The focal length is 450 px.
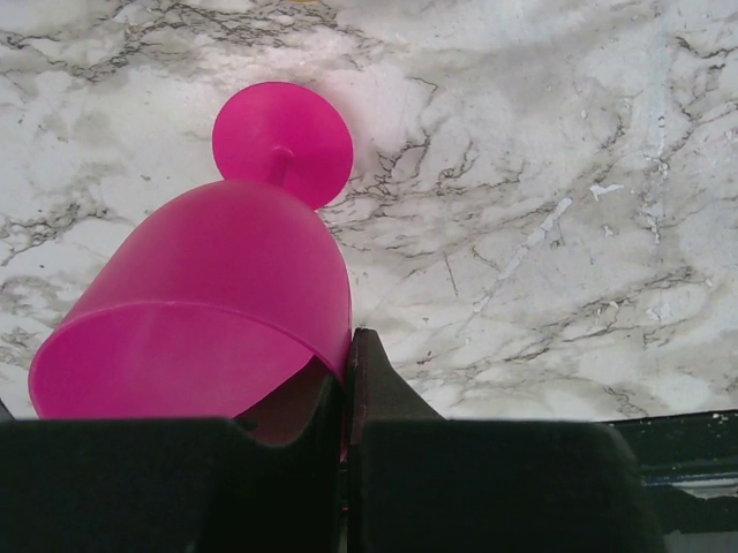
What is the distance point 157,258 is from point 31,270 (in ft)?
0.935

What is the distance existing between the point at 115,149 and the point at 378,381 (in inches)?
10.16

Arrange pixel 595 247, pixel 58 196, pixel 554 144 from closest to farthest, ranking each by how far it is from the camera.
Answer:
pixel 554 144 → pixel 595 247 → pixel 58 196

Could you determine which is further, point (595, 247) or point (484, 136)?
point (595, 247)

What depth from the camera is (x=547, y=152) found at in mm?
248

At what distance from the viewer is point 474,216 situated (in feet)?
0.879

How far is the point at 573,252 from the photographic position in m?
0.272

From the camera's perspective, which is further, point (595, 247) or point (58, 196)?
point (58, 196)

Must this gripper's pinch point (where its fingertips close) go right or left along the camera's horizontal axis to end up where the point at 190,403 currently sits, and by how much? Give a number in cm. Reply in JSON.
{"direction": "left", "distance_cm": 5.3}

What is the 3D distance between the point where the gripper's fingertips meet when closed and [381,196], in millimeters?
139

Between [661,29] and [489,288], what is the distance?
0.523ft

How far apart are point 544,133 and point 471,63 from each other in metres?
0.054

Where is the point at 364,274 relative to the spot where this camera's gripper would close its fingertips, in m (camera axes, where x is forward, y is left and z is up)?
(0.144, -0.002, 0.024)

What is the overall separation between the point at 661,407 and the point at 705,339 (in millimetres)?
59

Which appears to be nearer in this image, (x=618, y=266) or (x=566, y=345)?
(x=618, y=266)

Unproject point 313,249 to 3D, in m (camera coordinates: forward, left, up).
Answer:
(0.132, 0.018, 0.010)

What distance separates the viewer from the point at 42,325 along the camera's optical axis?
1.123 feet

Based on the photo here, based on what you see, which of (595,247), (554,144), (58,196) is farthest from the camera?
(58,196)

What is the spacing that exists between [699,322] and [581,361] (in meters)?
0.074

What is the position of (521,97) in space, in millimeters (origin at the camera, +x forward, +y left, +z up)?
(237, -78, 98)

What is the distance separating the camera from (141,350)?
146mm

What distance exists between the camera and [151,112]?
0.260 metres

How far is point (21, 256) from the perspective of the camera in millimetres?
315

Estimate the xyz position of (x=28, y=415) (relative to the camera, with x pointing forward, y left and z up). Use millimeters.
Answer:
(391, 302, -116)

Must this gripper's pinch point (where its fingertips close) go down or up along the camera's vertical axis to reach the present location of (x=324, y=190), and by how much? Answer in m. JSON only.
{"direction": "up", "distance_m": 0.069}

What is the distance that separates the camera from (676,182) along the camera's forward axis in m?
0.247

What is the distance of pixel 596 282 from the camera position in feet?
0.916
